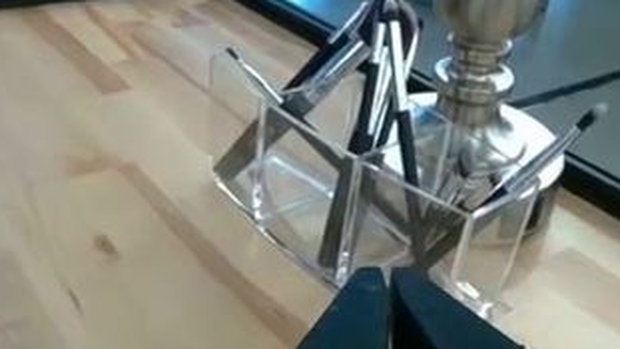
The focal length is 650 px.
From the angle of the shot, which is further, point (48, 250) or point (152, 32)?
point (152, 32)

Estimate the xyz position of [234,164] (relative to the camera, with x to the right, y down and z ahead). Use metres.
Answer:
(-0.045, -0.006, 0.394)

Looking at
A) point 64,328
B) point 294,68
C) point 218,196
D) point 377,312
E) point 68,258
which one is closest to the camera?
point 377,312

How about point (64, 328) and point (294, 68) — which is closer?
point (64, 328)

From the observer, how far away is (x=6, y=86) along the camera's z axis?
1.589 ft

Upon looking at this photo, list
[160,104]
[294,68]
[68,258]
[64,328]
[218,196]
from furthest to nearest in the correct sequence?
[294,68], [160,104], [218,196], [68,258], [64,328]

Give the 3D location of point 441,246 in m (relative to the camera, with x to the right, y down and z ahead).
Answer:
(0.060, 0.033, 0.292)

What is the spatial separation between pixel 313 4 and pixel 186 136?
2936mm

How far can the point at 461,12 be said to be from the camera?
34.1 centimetres

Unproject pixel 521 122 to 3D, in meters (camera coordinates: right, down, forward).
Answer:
(0.134, -0.033, 0.405)

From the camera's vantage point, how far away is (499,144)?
0.38 metres

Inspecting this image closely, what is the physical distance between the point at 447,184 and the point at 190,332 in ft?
0.52

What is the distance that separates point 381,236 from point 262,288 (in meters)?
0.07

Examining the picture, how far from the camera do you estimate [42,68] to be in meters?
0.52

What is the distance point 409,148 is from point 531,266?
11.8 cm

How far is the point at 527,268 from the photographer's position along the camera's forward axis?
357mm

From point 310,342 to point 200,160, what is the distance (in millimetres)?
356

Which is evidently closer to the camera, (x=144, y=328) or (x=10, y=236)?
(x=144, y=328)

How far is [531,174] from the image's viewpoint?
291 millimetres

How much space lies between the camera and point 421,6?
3.40 metres

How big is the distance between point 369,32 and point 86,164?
0.19 m

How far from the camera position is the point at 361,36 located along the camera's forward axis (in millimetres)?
354

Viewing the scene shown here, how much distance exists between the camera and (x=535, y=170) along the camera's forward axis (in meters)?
0.29
